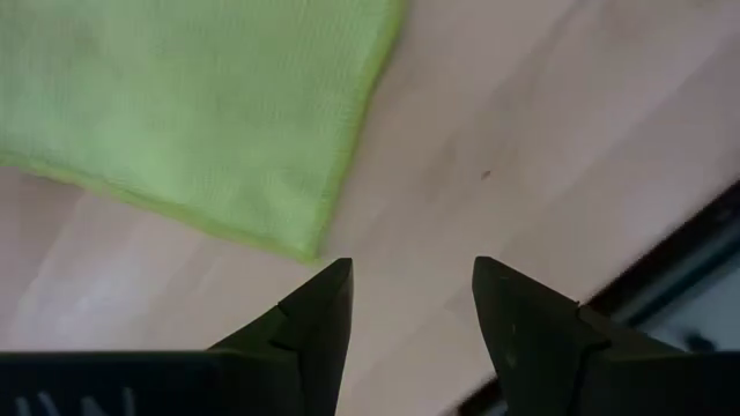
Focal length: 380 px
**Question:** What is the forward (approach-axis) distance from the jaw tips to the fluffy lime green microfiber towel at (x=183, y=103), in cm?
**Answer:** 4.4 cm

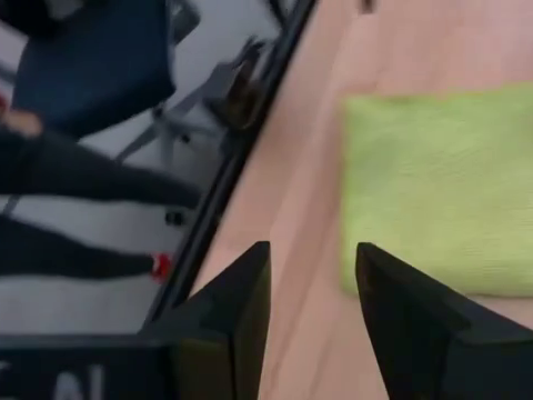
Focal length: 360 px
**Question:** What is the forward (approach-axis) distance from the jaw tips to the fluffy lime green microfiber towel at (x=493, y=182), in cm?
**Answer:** 14.3 cm

